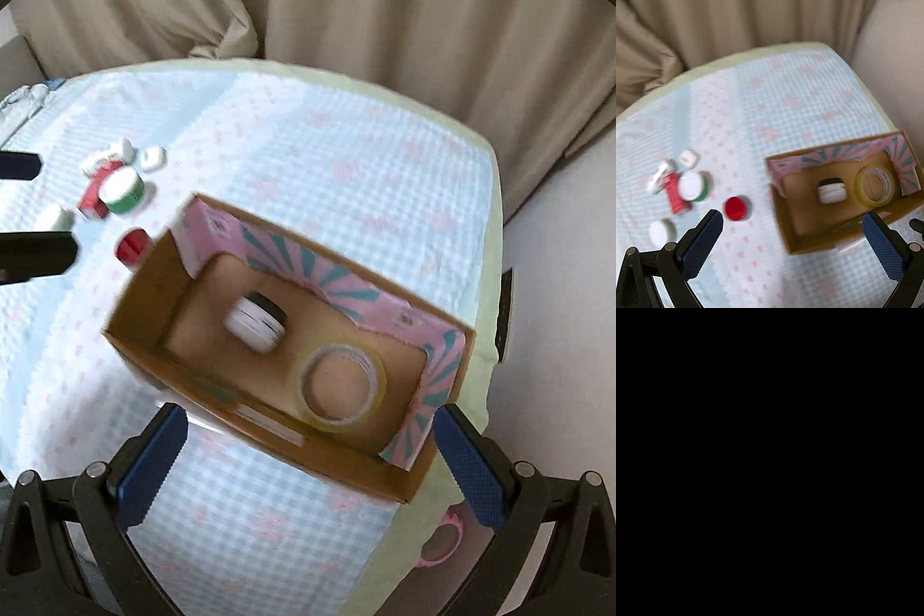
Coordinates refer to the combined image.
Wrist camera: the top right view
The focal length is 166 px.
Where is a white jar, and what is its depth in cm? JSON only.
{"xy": [831, 190], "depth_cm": 32.2}
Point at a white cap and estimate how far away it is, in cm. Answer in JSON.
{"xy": [658, 232], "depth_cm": 32.0}
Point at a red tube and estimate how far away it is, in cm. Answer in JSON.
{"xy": [675, 198], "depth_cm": 33.5}
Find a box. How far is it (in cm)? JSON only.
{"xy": [785, 226], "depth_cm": 28.4}
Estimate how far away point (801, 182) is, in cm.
38.5
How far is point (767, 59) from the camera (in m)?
0.545
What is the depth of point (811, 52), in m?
0.568
